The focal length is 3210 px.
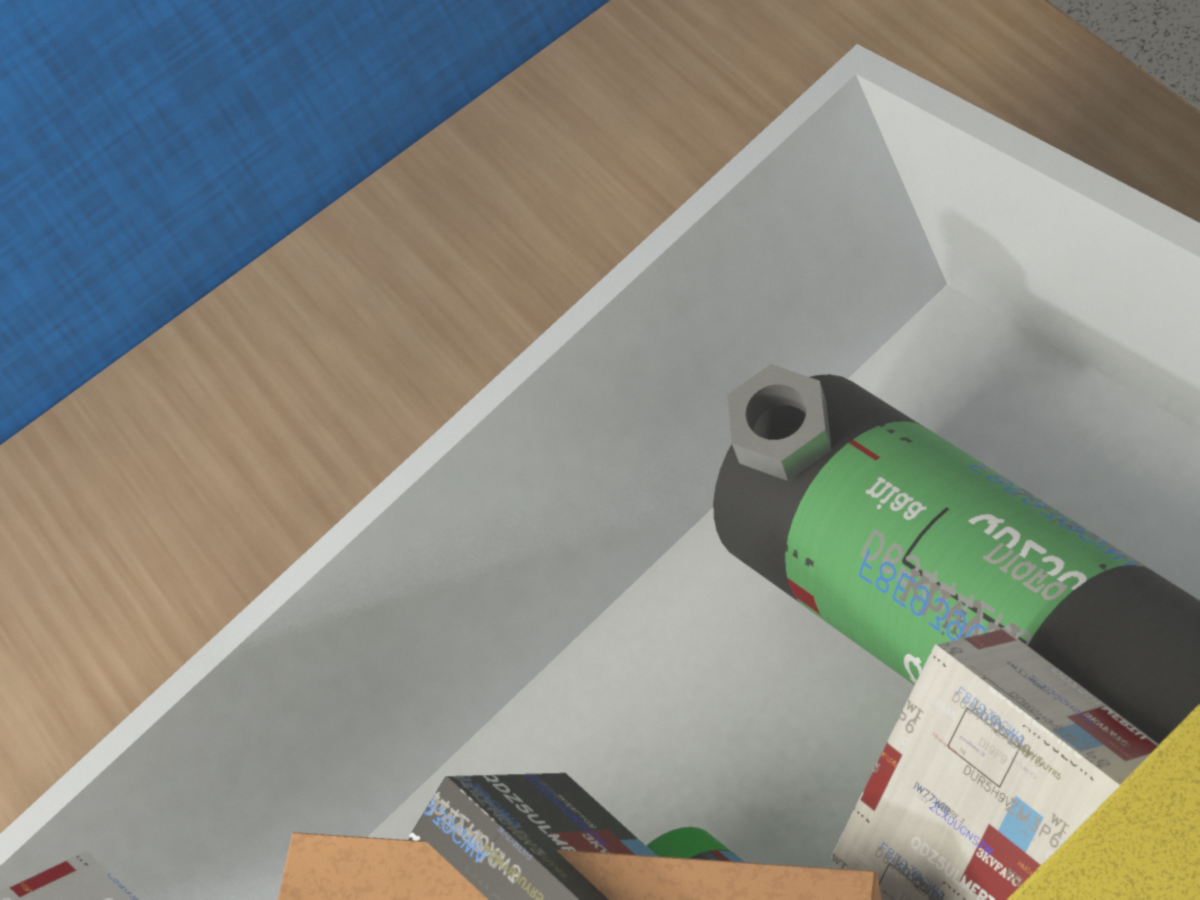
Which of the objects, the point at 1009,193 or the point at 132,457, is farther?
the point at 132,457

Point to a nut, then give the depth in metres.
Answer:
(770,396), 1.106 metres

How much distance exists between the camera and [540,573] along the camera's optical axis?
1168mm

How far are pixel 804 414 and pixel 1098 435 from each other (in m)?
0.119

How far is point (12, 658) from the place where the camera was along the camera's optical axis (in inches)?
51.27

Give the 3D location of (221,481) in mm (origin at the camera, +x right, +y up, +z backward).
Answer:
(-156, -13, -1322)

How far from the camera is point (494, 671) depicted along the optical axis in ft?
3.856

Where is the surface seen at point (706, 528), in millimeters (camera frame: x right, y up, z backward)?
(40, -29, -1205)

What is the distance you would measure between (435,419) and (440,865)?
1.108 feet

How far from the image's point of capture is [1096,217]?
3.549 ft

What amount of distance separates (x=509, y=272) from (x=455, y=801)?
1.279 feet

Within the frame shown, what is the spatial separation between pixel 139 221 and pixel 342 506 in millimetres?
173

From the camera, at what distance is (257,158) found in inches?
54.46

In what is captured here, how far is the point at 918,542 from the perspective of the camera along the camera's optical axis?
1065 millimetres

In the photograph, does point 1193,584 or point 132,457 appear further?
point 132,457

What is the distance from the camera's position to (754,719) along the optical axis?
3.742 feet

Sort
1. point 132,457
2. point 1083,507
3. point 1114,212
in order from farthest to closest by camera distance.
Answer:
point 132,457
point 1083,507
point 1114,212

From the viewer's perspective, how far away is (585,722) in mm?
1168
